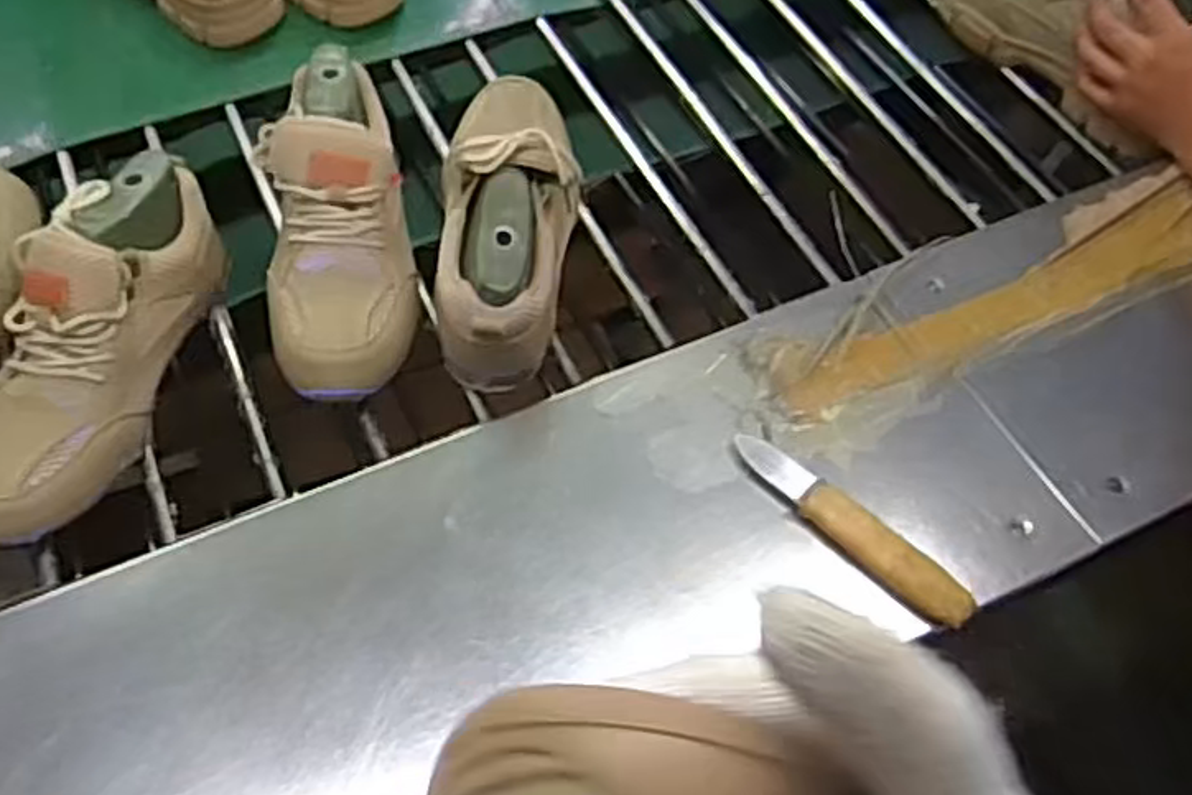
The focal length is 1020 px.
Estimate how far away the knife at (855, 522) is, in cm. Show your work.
Edge pixels: (733, 440), (968, 622)
Real size across the view ≈ 17.5 cm
Apparent size = √((968 − 733)² + (622 − 440)²) = 297 px
Depth = focal length × real size ÷ apparent size = 1020 × 17.5 ÷ 297 = 60.1 cm
